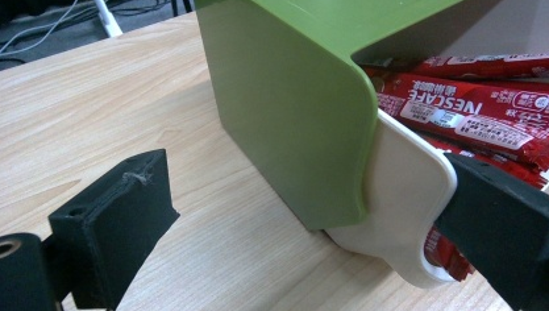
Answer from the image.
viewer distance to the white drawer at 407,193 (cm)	8.7
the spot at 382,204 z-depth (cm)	10.1
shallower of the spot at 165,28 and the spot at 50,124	spot at 50,124
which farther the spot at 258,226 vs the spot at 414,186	spot at 258,226
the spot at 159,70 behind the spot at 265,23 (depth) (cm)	18.1
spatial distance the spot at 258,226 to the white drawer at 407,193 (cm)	12.2
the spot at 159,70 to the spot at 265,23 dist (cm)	21.9
